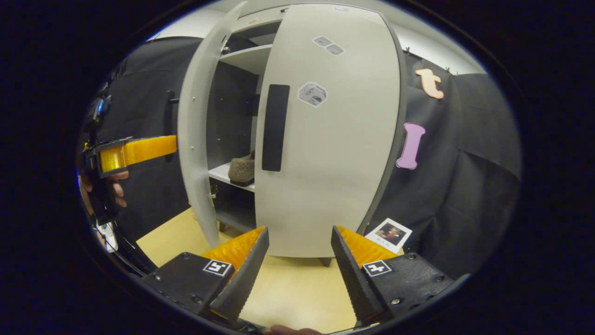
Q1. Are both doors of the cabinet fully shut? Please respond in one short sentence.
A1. No, the left door is standing open.

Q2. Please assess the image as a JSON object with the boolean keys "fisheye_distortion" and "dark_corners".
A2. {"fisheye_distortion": true, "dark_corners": true}

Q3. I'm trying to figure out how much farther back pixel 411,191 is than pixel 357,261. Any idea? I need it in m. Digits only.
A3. 0.630

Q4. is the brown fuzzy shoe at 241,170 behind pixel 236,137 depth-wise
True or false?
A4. False

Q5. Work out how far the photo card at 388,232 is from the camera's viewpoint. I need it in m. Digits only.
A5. 0.559

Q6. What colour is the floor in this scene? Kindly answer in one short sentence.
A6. The floor is a pale yellow or light wood colour.

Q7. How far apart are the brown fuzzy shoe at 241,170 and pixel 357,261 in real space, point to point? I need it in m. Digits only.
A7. 0.342

